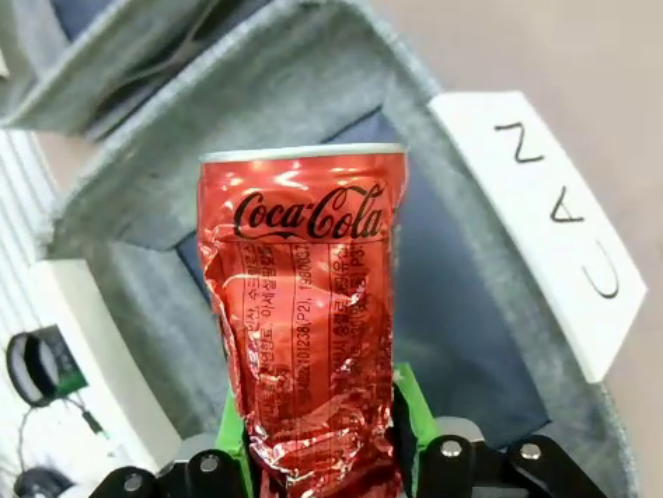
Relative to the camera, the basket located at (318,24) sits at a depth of 225 mm.
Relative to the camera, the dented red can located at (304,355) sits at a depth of 113 mm.
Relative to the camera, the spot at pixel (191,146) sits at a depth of 286 mm.
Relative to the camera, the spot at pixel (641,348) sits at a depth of 267 mm.
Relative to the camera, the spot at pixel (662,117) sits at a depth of 254 mm.
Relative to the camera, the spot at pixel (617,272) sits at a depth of 221 mm.
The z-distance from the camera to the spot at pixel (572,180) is 236 mm.
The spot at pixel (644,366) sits 267 mm from the camera.
